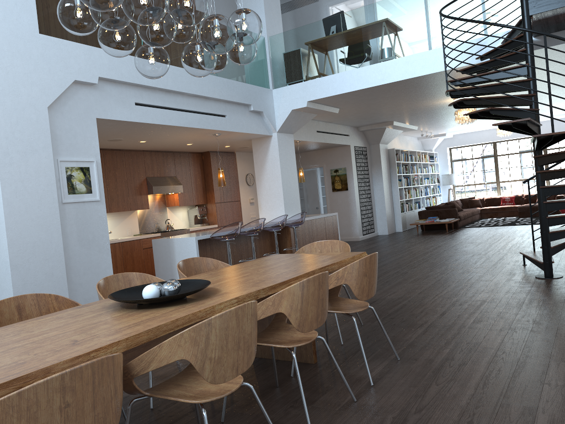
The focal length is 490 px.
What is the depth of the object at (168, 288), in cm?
283.7
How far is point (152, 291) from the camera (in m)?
2.76
